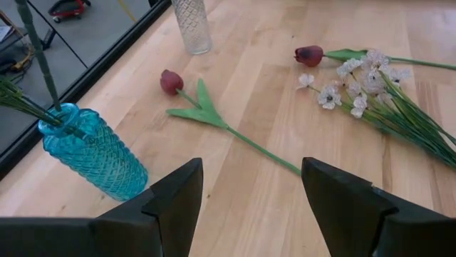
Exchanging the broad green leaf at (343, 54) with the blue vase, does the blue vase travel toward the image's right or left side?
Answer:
right
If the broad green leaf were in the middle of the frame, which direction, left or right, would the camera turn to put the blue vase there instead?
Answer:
left
